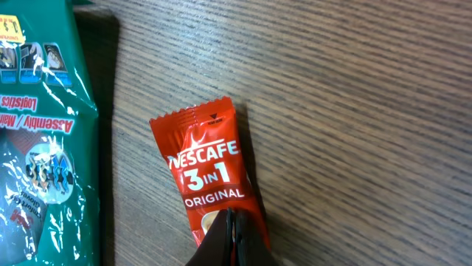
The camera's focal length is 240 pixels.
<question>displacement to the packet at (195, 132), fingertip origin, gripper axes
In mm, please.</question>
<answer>left by 15, up by 32, forward by 13</answer>
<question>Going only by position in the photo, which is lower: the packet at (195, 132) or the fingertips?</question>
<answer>the fingertips</answer>
